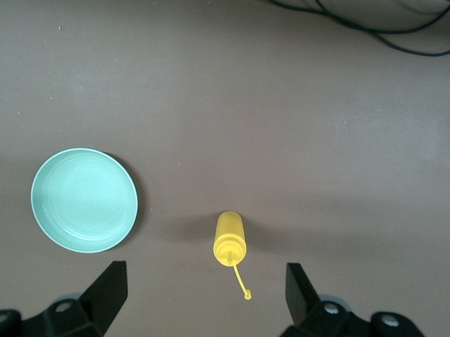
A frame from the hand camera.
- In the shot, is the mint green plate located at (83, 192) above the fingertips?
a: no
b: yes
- b
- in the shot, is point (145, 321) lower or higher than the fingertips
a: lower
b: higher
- a
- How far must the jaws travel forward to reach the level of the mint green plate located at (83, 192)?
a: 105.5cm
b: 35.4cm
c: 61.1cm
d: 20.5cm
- b
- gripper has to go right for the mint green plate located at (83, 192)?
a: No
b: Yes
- a
